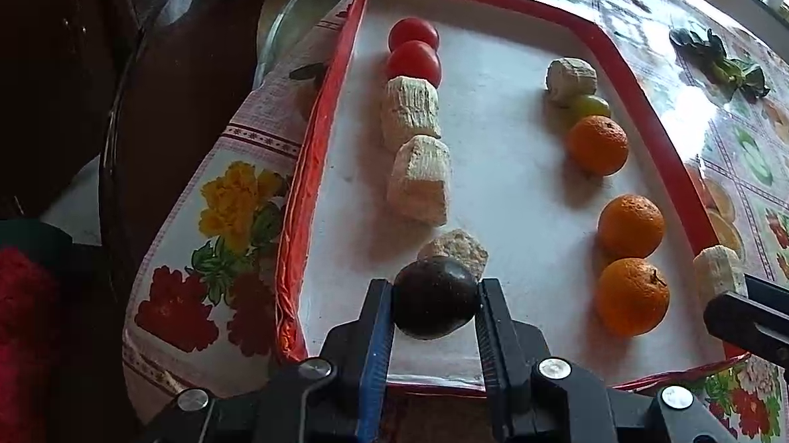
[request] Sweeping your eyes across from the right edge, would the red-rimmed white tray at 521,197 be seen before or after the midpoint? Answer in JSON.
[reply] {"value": "before"}
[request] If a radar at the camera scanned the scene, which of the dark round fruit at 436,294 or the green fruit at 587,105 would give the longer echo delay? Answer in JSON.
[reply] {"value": "the green fruit"}
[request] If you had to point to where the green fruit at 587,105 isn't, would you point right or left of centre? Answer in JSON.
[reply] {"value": "left"}
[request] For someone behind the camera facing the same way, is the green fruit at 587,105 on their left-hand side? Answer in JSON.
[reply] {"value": "no"}
